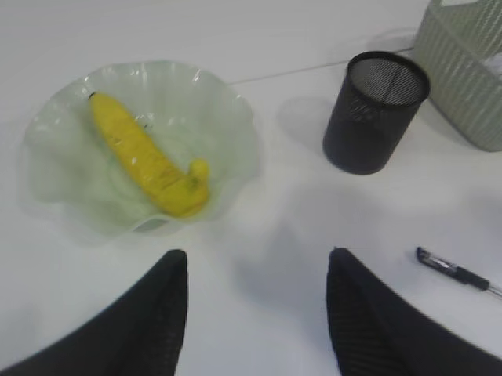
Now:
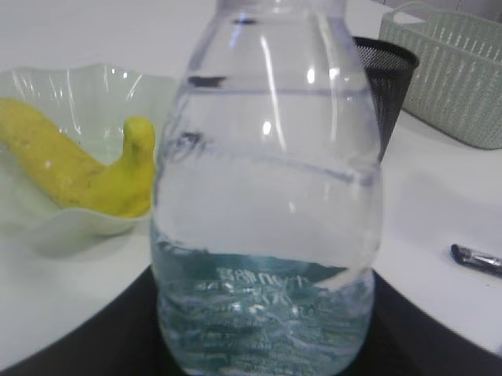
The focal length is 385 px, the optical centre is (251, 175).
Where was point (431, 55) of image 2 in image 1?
[457, 62]
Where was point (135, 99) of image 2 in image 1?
[193, 93]
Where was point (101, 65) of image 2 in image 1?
[168, 61]
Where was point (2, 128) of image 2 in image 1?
[100, 124]
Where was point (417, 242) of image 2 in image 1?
[394, 239]
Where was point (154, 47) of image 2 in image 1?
[211, 13]
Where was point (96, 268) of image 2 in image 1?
[166, 238]
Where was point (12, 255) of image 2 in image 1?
[114, 224]
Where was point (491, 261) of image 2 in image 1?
[445, 261]
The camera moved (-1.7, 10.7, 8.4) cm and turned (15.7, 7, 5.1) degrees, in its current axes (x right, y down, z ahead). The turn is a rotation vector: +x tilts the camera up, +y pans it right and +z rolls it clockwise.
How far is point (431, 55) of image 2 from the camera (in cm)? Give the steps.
Match in image 1: (457, 62)
Lens distortion: small
Without the rotation = (457, 62) rotated by (-15.7, -7, -5.1) degrees = (387, 159)
Disparity in y = 159 - 55 = 104 px
Pixels from centre = 159 - 175 = -16 px
Depth = (focal length * move down - pixels from centre * move ahead) / disparity = (385 * 10.7 - (-16) * 8.4) / 104 = (4119.5 - (-134.4)) / 104 = 4253.9 / 104 = 40.9 cm
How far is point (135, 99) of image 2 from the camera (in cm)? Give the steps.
Match in image 1: (193, 93)
Lens distortion: small
Without the rotation = (193, 93) rotated by (-15.7, -7, -5.1) degrees = (143, 207)
Disparity in y = 207 - 99 = 108 px
Pixels from centre = 207 - 175 = 32 px
Depth = (focal length * move down - pixels from centre * move ahead) / disparity = (385 * 10.7 - 32 * 8.4) / 108 = (4119.5 - 268.8) / 108 = 3850.7 / 108 = 35.7 cm
